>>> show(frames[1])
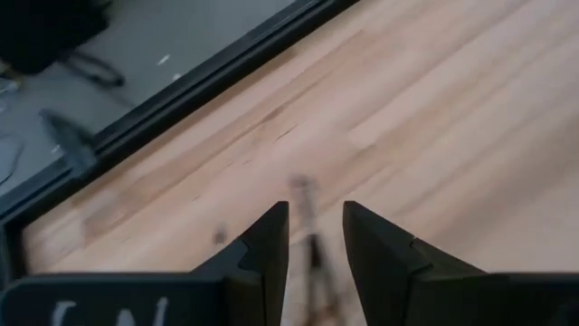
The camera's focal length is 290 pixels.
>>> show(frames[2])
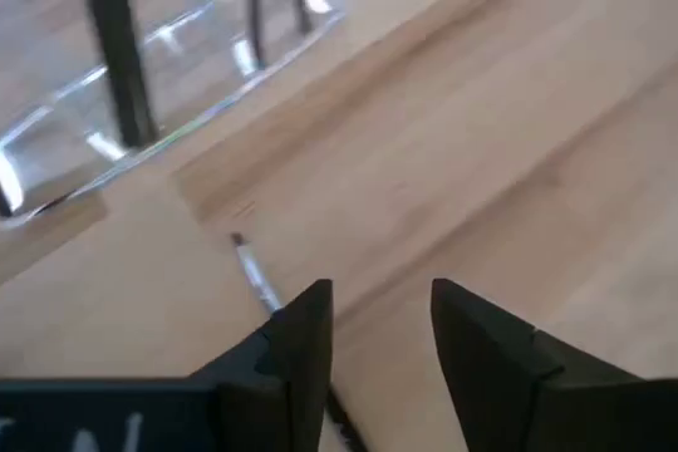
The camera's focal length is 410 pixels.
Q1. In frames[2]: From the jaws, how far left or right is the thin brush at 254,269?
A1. left 0.047 m

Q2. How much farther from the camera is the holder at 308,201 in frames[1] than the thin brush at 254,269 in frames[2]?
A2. 0.097 m

